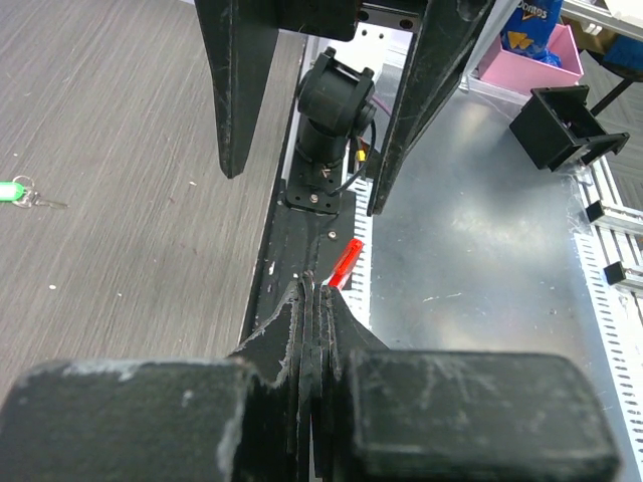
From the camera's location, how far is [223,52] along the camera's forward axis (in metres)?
0.139

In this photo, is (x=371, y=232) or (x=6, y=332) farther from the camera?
(x=371, y=232)

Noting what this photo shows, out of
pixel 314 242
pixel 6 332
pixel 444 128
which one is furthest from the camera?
pixel 444 128

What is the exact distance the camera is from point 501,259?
21.66 inches

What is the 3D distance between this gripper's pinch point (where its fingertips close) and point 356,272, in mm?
331

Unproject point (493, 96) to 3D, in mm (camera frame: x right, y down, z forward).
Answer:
(326, -279, 745)

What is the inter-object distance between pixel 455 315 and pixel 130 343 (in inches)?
14.42

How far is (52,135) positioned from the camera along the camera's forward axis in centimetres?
46.3

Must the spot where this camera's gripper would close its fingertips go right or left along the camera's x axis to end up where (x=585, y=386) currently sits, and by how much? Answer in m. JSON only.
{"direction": "right", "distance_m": 0.026}

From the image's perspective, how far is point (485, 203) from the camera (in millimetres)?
597

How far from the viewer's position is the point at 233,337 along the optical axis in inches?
15.92

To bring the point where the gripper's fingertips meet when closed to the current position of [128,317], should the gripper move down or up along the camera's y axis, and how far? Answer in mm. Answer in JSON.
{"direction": "down", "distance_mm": 55}

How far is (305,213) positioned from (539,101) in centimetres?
44.8

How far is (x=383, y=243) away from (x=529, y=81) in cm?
49.4

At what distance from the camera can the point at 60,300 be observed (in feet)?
1.239

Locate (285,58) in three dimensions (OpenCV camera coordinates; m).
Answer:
(-0.060, -0.301, 0.641)

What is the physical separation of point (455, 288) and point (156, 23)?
0.592 metres

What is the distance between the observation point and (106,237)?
0.420m

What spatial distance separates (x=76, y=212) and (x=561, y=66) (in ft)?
2.835

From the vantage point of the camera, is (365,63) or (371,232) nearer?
(365,63)

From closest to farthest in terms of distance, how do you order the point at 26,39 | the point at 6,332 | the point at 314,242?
the point at 6,332 < the point at 314,242 < the point at 26,39

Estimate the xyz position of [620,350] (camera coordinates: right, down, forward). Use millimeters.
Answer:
(403, 146, 527)

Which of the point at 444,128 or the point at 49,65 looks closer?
the point at 49,65

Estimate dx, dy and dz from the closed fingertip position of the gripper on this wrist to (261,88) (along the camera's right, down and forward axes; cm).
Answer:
(-2.3, -8.6, 2.4)

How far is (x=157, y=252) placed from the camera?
426mm

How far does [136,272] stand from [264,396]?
0.412m

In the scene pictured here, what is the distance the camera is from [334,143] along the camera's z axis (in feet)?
1.631
